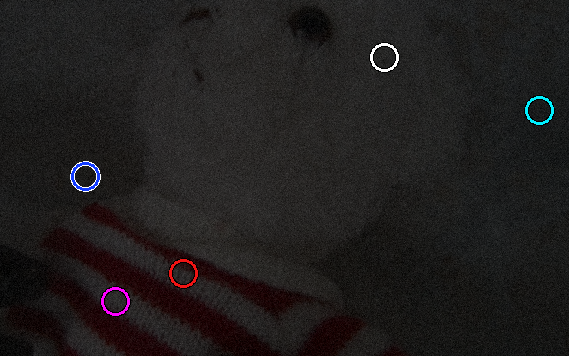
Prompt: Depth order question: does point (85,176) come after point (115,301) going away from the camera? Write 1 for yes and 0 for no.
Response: 1

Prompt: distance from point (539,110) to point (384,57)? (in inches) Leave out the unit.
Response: 4.0

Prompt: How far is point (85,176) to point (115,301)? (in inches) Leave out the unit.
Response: 5.8

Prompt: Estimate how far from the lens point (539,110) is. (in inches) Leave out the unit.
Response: 7.6

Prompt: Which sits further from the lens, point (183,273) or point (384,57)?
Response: point (384,57)

